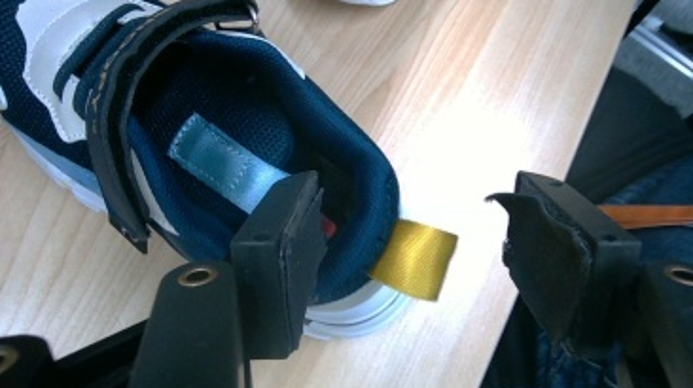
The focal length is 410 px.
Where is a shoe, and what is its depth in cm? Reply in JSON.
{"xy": [163, 110], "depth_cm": 13.8}
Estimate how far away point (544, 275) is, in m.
0.092
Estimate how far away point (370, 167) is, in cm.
12.4
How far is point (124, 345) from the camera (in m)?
0.069
